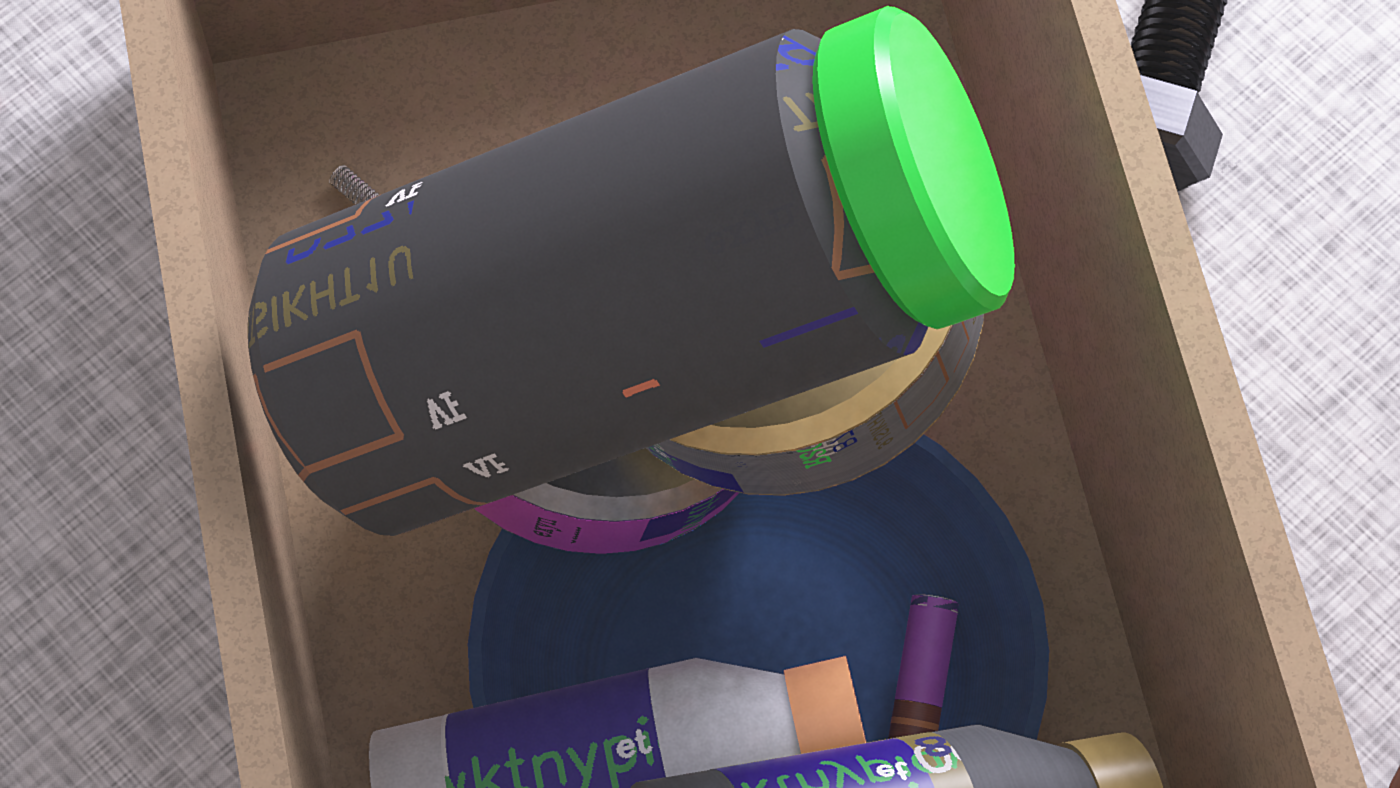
> So how far is the jar near 631,274 from the spot at pixel 474,496, in cm?
6.3
> Estimate how far the spot at pixel 1061,34 lies from the spot at pixel 1318,218 in the physical scene. Use cm.
12.9
> What distance separates the jar near 631,274 from the camera, in cm?
52.0
> please estimate depth for the spot at pixel 1318,218
Use cm.
71.6
> Give me the direct distance from the spot at pixel 428,618 to the spot at pixel 1130,131. Use cm.
19.9
> What distance separates the spot at pixel 1061,34 from the camera, in cm?
61.6
> Find the distance between the spot at pixel 1130,131 and the camera. Use cm.
58.9
